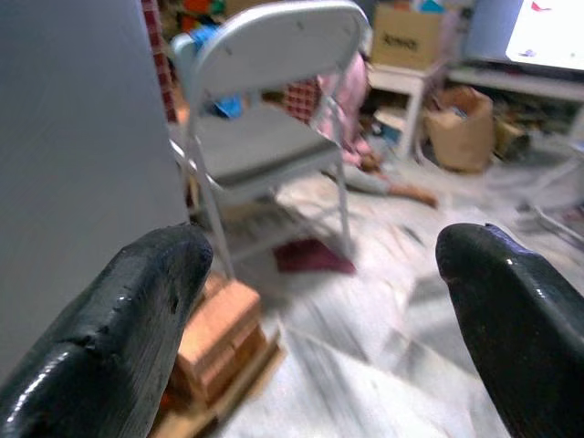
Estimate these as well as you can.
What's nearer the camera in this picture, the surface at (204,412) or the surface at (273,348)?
the surface at (204,412)
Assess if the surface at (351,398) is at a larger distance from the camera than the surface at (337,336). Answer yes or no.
no
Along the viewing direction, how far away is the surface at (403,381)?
about 0.882 meters
